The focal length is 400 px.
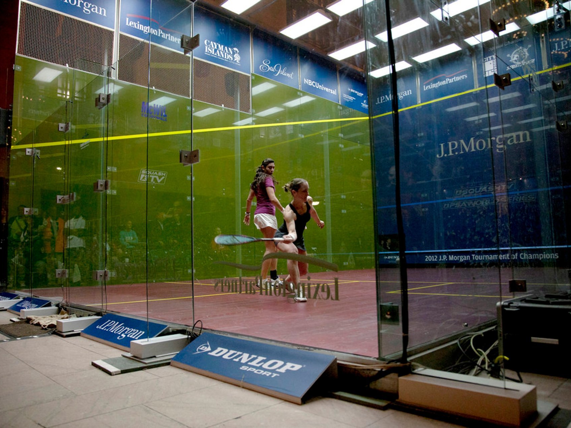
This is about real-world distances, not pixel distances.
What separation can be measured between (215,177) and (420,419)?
235 inches

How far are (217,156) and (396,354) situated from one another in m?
5.81

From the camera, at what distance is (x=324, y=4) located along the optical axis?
20.1 feet

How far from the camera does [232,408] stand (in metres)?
1.57

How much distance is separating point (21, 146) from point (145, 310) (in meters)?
3.90

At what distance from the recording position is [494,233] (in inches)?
80.9

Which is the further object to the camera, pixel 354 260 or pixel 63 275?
pixel 354 260

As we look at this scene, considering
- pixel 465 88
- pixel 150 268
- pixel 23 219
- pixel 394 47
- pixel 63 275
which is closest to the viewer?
pixel 394 47

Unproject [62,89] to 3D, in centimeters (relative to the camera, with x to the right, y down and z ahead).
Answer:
(-321, -180, 573)

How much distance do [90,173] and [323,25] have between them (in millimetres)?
4786

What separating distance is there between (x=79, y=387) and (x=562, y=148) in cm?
365

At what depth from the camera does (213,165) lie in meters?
6.94

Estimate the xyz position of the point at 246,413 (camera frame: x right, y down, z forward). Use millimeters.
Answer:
(-148, 748, 1504)

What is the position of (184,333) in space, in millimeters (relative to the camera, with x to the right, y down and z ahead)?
(-653, 767, 2574)

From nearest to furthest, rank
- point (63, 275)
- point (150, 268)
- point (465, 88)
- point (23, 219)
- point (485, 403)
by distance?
1. point (485, 403)
2. point (465, 88)
3. point (150, 268)
4. point (63, 275)
5. point (23, 219)

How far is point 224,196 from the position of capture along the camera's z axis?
23.1ft

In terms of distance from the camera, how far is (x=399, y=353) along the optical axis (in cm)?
163

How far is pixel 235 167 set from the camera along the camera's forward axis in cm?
714

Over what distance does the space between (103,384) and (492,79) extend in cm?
232

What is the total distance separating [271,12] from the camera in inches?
284

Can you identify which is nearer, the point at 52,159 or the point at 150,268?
the point at 150,268

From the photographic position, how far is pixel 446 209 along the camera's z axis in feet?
6.66

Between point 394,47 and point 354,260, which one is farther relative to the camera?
point 354,260
